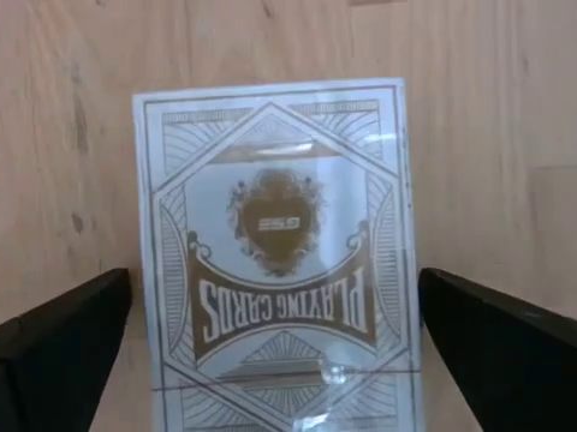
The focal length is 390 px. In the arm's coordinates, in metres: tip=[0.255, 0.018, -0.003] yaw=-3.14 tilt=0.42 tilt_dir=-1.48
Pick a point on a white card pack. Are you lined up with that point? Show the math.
White card pack: pixel (275, 178)
Going straight down, the gripper lands at: (273, 281)
Gap right in the picture ≈ 0.000 m
Gap up in the picture ≈ 0.031 m
Picture right, in the arm's axes = (cos(yaw), sin(yaw)) = (cos(-3.14), sin(-3.14)) = (-1.000, -0.002)
Picture up, in the arm's axes = (-sin(yaw), cos(yaw)) = (0.002, -1.000)
Move = gap right × picture right + gap up × picture up = 0.000 × (-1.000, -0.002) + 0.031 × (0.002, -1.000) = (0.000, -0.031) m
Goal = tip + move = (0.255, 0.018) + (0.000, -0.031) = (0.255, -0.013) m
Length of the move = √(0.000² + (-0.031)²) = 0.031 m
Lined up (within 0.02 m)? 0.031 ≥ 0.02, so no
